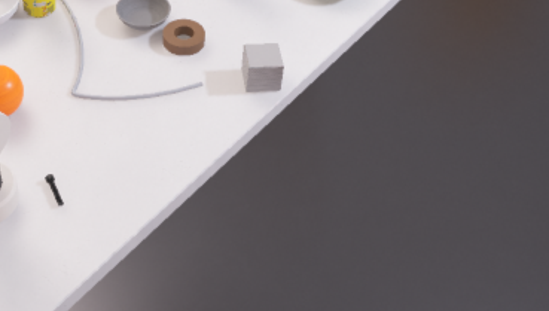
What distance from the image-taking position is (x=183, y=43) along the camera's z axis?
128.1 centimetres

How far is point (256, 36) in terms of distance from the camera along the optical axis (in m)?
1.337

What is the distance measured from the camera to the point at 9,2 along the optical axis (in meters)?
1.318

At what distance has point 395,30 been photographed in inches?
104.63

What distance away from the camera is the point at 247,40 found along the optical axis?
1328 millimetres
